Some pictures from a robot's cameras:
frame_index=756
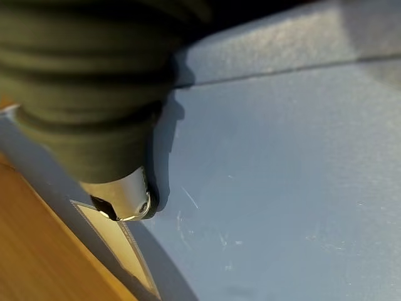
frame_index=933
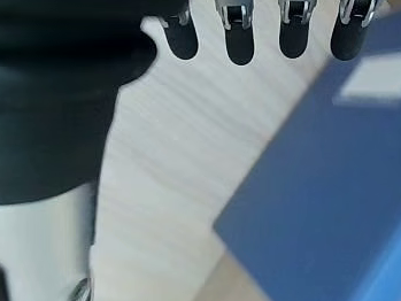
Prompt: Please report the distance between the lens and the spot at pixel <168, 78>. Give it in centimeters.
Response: 37.3 cm.

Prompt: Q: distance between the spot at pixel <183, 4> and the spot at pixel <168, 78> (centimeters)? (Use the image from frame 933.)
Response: 30.7 cm.

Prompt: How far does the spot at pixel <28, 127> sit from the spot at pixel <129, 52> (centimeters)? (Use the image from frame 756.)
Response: 5.8 cm.

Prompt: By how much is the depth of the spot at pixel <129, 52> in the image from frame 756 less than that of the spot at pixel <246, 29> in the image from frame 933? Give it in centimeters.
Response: 10.3 cm.

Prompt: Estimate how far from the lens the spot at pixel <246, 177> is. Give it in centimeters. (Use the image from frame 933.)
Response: 44.1 cm.

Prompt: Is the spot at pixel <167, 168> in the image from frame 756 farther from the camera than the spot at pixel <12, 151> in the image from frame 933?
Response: Yes.

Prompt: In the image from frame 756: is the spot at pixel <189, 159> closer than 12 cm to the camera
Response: Yes.

